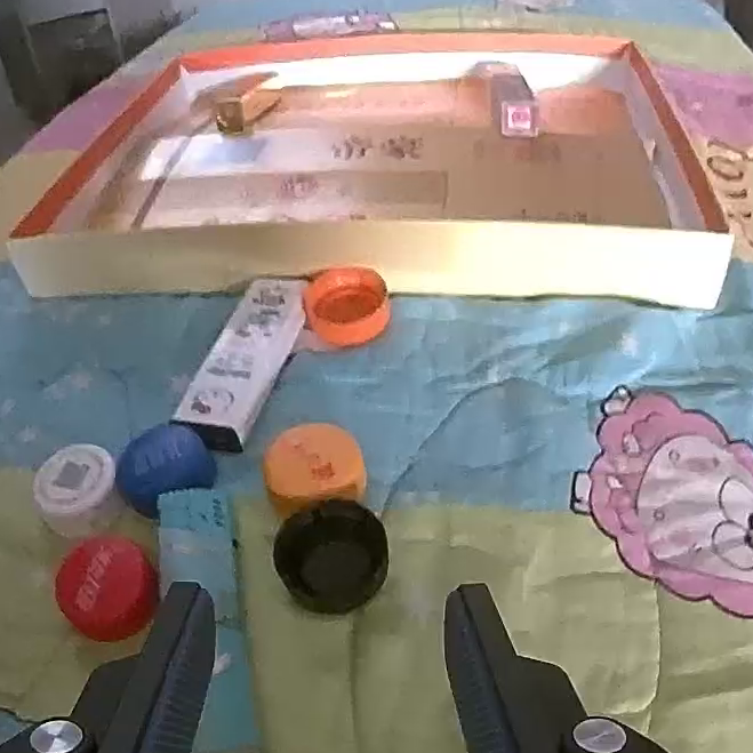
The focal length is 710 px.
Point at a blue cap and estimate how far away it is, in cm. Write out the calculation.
Location: (166, 463)
Edge pixels: (119, 494), (205, 442)
Span in the image = sqrt((205 - 119)**2 + (494 - 442)**2) = 100 px
Physical span ~ 3.1 cm
Depth = focal length * physical span / span in the image = 710 * 3.1 / 100 = 22.0 cm
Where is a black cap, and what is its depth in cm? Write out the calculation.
Location: (331, 554)
Edge pixels: (311, 505), (355, 611)
Span in the image = sqrt((355 - 311)**2 + (611 - 505)**2) = 115 px
Physical span ~ 3.1 cm
Depth = focal length * physical span / span in the image = 710 * 3.1 / 115 = 19.1 cm
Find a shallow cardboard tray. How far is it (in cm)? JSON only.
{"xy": [371, 261], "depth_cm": 25.9}
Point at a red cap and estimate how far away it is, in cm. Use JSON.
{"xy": [109, 589], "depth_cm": 18.4}
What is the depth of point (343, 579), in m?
0.184
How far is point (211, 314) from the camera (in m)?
0.274
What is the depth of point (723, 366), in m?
0.221
